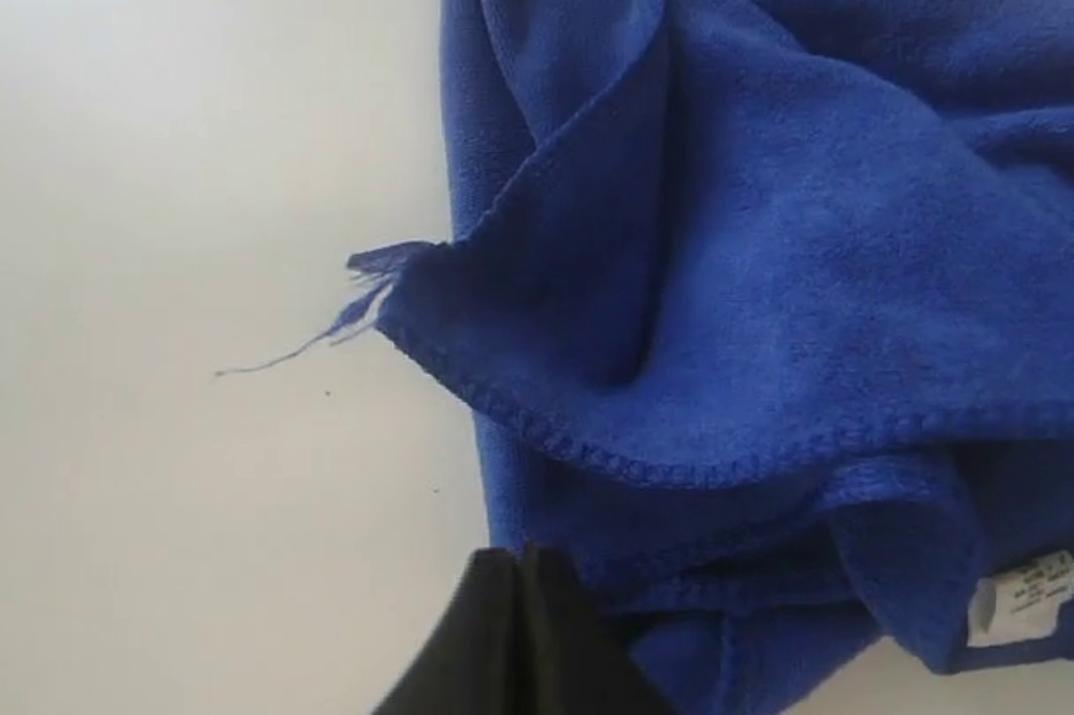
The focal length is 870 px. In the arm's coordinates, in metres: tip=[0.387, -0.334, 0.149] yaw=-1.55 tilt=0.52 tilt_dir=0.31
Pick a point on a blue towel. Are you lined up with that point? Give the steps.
Blue towel: at (746, 306)
Going straight down, the gripper lands at: (585, 557)
Error right in the image ≈ 0.040 m
Error up in the image ≈ 0.059 m
Image right, in the arm's axes = (cos(yaw), sin(yaw)) = (cos(-1.55), sin(-1.55)) = (0.021, -1.000)
Image up, in the arm's axes = (-sin(yaw), cos(yaw)) = (1.000, 0.021)
Move = error right × image right + error up × image up = 0.040 × (0.021, -1.000) + 0.059 × (1.000, 0.021) = (0.060, -0.039) m
New position = tip + move = (0.387, -0.334) + (0.060, -0.039) = (0.447, -0.373) m
Distance to move = √(0.060² + (-0.039)²) = 0.072 m
Lined up (within 0.02 m)? 0.072 ≥ 0.02, so no
